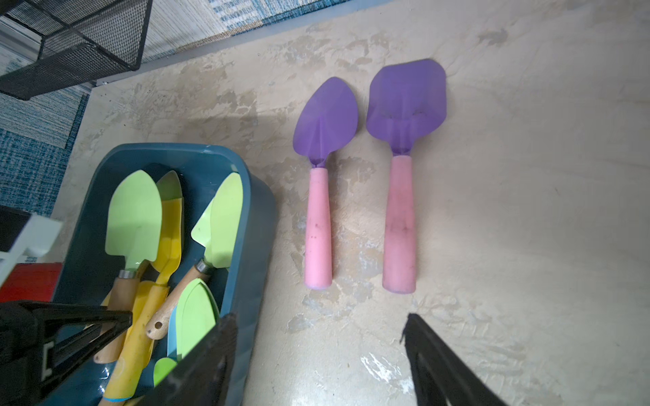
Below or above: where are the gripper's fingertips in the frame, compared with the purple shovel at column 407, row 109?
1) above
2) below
2)
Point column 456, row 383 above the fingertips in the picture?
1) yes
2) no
2)
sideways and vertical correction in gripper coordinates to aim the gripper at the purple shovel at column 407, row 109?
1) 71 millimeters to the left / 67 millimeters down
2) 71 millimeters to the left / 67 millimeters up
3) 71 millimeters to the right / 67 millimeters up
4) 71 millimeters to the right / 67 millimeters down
3)
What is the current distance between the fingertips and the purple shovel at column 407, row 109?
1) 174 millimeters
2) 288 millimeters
1)
